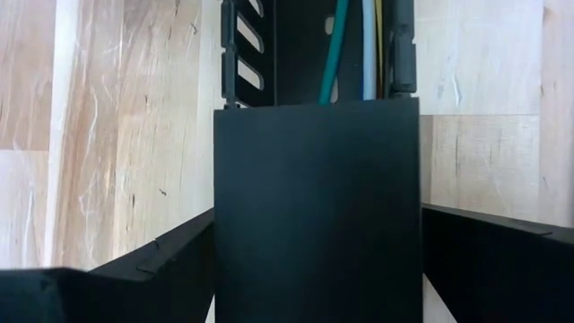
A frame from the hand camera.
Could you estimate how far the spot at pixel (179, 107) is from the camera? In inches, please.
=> 5.3
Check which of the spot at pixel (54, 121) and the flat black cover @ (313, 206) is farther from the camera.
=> spot at pixel (54, 121)
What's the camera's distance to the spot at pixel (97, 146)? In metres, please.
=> 0.146
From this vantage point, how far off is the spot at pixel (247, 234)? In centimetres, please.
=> 7.2
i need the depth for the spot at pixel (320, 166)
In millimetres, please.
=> 69
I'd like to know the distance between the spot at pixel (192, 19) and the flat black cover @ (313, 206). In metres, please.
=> 0.114
